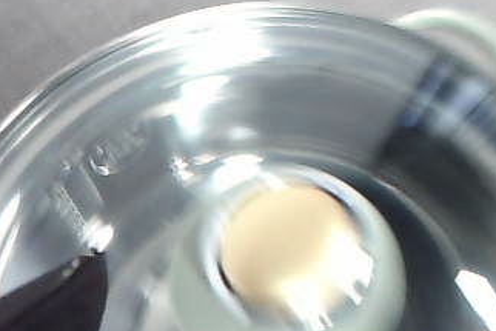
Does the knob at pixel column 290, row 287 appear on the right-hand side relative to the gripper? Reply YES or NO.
NO.
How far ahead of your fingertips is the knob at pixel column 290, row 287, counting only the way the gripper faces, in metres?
Along the gripper's pointing direction, the knob at pixel column 290, row 287 lies ahead of the fingertips by 0.050 metres.
